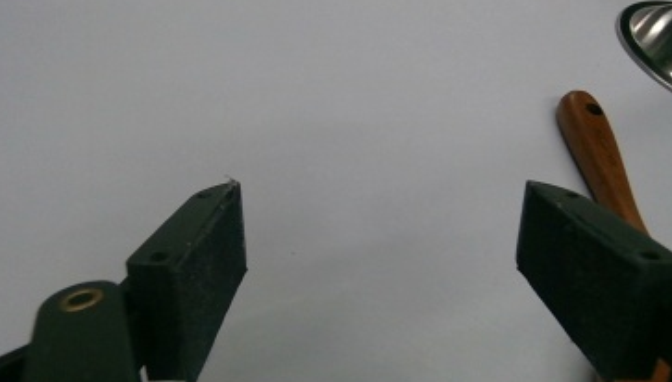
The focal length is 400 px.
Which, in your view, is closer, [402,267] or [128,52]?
[402,267]

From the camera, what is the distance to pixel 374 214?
0.172 metres

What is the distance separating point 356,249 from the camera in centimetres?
16.2

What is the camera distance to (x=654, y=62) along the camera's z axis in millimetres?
262

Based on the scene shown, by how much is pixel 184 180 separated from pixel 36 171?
0.060 metres

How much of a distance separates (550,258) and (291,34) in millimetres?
202

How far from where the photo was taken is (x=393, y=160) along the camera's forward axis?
0.191m

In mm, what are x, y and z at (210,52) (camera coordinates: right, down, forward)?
(-70, -77, 222)

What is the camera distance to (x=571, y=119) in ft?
0.683

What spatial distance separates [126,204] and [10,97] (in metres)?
0.089

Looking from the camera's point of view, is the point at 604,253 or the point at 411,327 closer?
the point at 604,253

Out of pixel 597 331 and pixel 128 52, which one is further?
pixel 128 52

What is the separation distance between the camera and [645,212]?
7.46 inches

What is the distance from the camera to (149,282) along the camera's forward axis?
0.066 metres

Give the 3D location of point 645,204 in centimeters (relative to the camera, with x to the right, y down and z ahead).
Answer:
(15.1, 0.7, 19.3)

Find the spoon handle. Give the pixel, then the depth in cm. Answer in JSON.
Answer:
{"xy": [598, 160], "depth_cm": 19.0}

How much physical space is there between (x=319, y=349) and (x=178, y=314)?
0.266 ft

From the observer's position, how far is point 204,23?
23.8 cm
